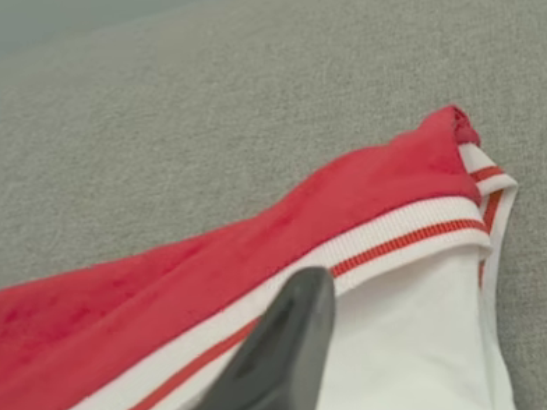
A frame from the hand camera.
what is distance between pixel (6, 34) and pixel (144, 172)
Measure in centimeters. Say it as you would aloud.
Fifty-nine centimetres

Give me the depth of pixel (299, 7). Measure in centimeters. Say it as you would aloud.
Thirty-five centimetres

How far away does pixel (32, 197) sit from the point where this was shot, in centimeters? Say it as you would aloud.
Thirty centimetres

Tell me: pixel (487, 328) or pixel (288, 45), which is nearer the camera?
Pixel (487, 328)

